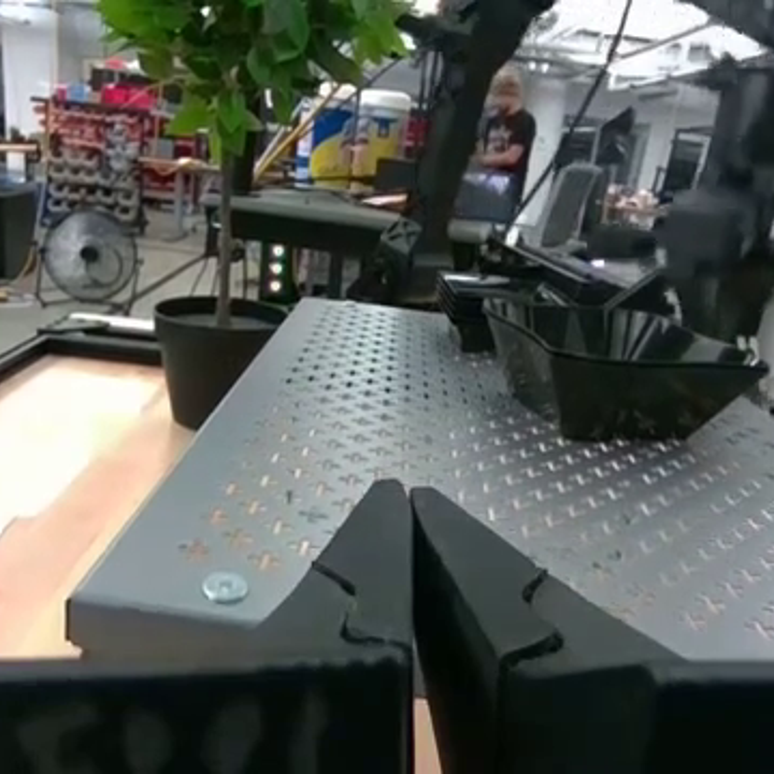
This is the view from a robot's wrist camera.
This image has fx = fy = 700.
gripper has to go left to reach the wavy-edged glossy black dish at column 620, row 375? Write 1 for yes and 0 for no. 0
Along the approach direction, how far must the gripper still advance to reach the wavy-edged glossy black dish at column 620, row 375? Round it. 14cm
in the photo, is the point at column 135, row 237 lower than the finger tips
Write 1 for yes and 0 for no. 0
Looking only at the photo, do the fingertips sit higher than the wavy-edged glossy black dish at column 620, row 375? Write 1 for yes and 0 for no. 0
